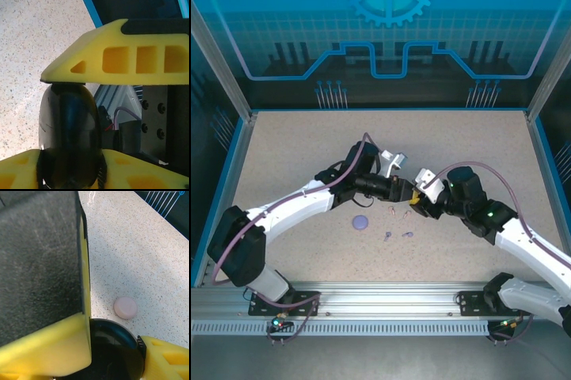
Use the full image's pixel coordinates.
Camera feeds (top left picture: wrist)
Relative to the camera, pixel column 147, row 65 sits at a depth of 9.1 cm.
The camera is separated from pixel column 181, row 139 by 13.1 cm.
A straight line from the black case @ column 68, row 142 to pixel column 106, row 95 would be 50.3 cm long.
